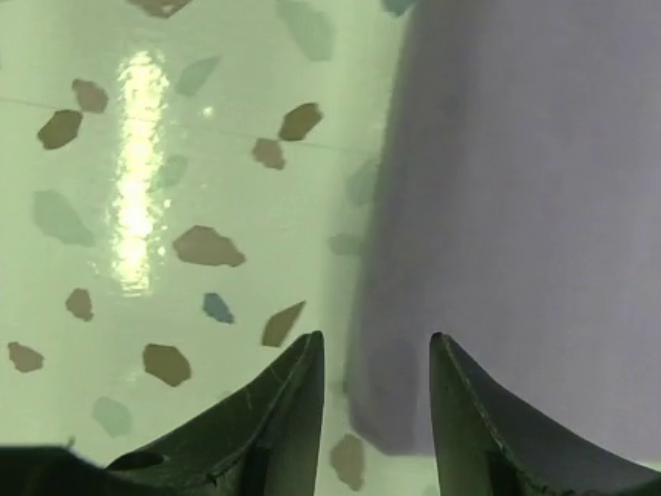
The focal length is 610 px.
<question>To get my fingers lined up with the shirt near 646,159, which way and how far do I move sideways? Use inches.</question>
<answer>Looks like 3.3 in right.</answer>
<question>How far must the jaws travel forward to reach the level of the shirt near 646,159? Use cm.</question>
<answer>It's 6.8 cm.</answer>
